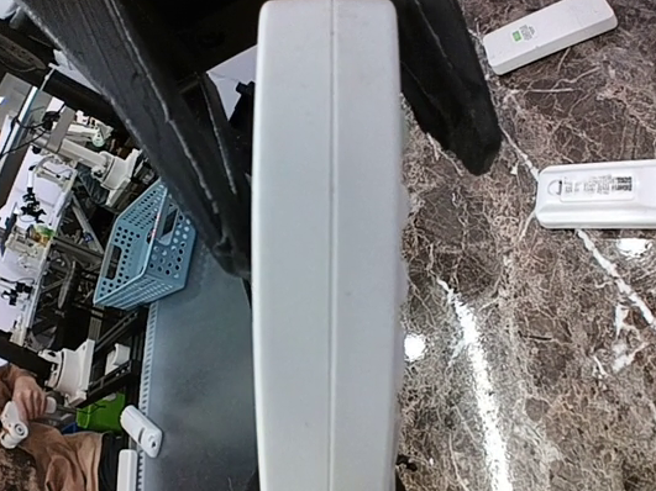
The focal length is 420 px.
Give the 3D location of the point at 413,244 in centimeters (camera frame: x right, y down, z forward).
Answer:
(7.7, -0.1, 37.8)

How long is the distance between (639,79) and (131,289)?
2.518 feet

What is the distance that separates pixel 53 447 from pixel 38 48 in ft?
2.864

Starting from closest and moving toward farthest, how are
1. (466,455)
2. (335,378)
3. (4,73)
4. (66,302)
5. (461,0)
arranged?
(335,378)
(466,455)
(461,0)
(4,73)
(66,302)

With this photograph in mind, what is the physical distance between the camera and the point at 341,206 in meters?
0.054

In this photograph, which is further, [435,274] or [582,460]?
[435,274]

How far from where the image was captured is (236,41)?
0.375ft

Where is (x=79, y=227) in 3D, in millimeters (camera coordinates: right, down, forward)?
(-2147, -169, 3237)

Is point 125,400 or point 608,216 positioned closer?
point 608,216

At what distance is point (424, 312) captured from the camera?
1.119ft

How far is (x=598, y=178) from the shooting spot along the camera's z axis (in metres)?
0.250

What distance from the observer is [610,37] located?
0.295 metres

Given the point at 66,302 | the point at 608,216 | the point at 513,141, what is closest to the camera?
the point at 608,216

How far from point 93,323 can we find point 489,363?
126.78 inches

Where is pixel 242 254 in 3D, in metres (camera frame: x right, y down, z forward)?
(-0.014, 0.001, 0.068)

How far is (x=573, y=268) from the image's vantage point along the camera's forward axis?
10.38 inches

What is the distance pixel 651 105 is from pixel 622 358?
0.644 feet

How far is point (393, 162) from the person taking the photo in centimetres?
5.3

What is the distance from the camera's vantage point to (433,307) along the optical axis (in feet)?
1.106

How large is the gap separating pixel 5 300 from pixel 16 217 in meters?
0.745

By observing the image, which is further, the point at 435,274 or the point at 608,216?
the point at 435,274

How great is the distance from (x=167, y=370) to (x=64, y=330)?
8.839ft

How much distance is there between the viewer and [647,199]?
0.721 feet
